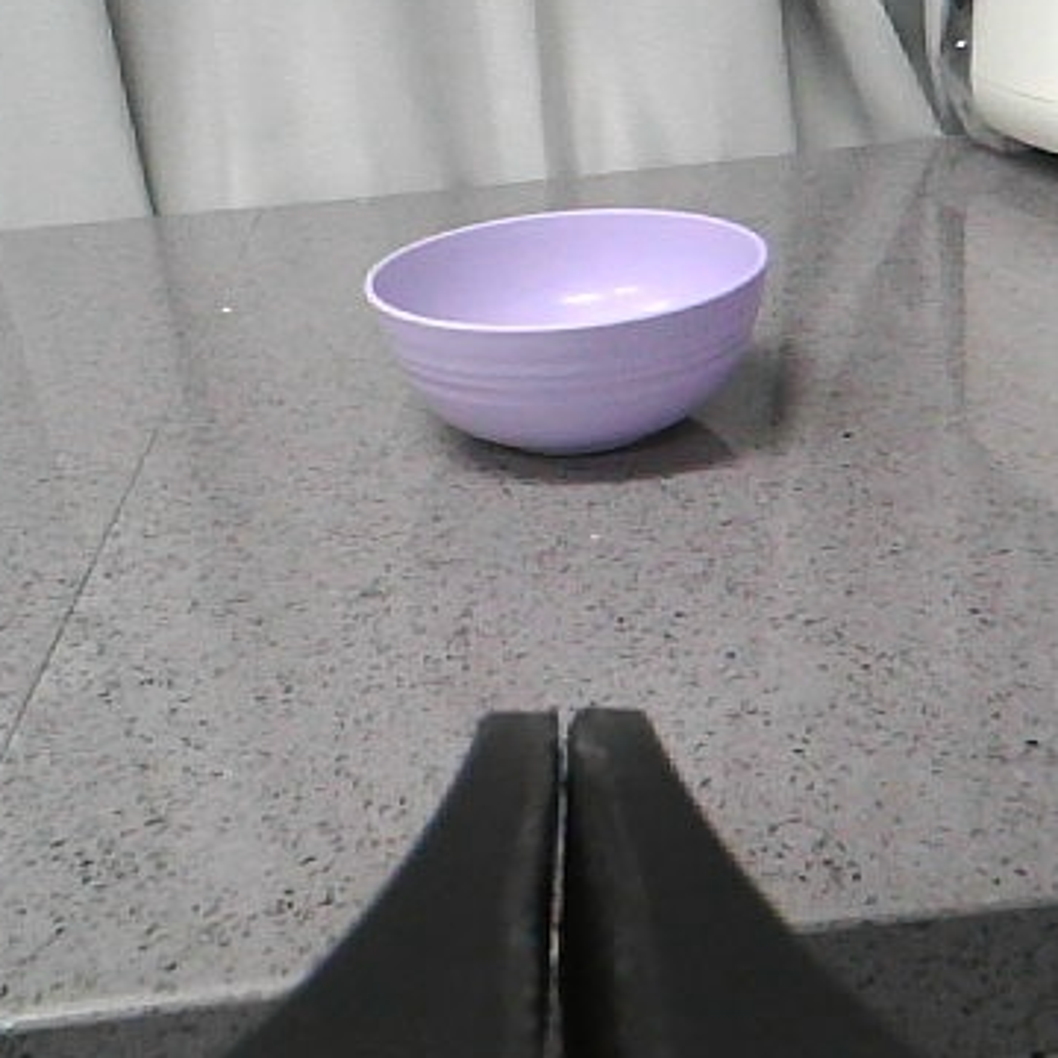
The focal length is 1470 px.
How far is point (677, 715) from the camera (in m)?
0.34
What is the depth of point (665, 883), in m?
0.09
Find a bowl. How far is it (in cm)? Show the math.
Location: (562, 330)
Edge pixels: (396, 352), (755, 312)
Size in the image = sqrt((755 - 396)**2 + (352 - 312)**2) = 361 px
True size ~ 11.2 cm
Distance from the camera = focal length * true size / size in the image = 1470 * 11.2 / 361 = 45.6 cm
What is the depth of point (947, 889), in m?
0.28
